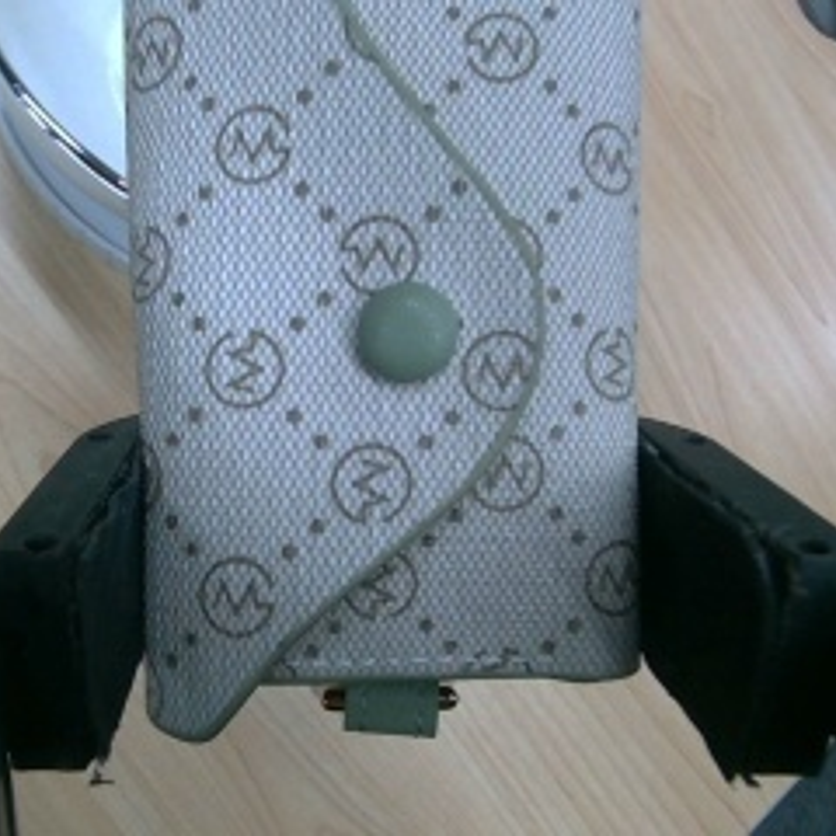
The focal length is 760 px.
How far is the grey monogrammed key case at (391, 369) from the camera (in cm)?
8.4
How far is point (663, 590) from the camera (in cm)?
8.3
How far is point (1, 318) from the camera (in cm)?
22.7
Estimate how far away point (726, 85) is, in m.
0.308
